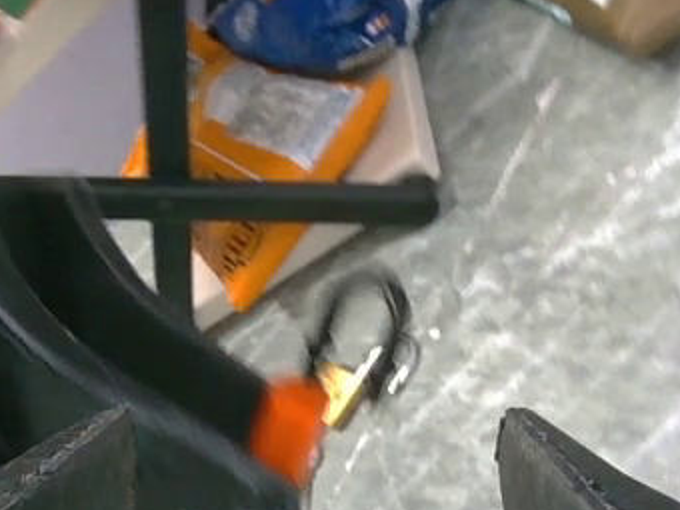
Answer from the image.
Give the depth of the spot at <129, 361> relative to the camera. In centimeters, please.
25.4 centimeters

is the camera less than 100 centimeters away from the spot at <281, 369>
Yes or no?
yes

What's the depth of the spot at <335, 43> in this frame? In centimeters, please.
54.1 centimeters

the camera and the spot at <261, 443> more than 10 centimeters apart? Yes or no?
yes

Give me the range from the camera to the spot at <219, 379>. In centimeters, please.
25.4 centimeters

